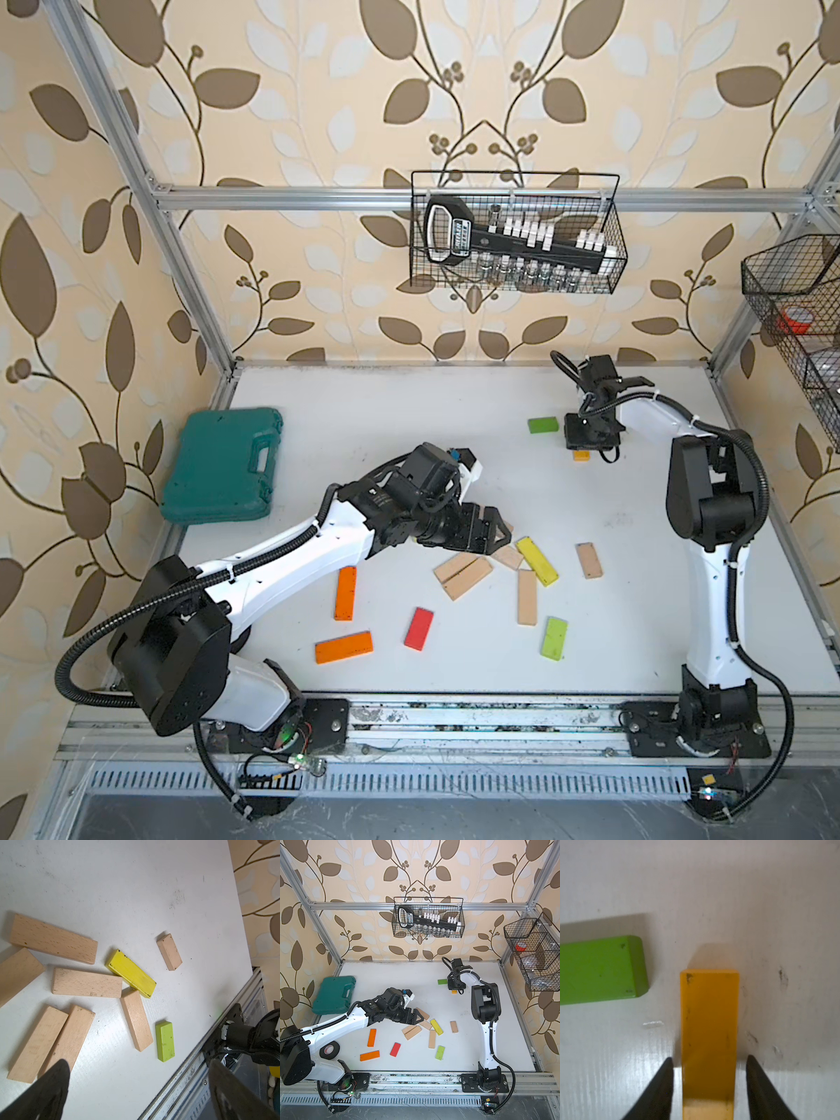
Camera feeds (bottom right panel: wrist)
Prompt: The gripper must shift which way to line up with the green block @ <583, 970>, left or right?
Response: left

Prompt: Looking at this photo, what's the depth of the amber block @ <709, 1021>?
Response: 73mm

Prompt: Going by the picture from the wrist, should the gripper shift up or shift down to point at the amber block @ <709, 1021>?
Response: up

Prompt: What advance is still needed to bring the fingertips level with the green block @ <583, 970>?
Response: 5mm

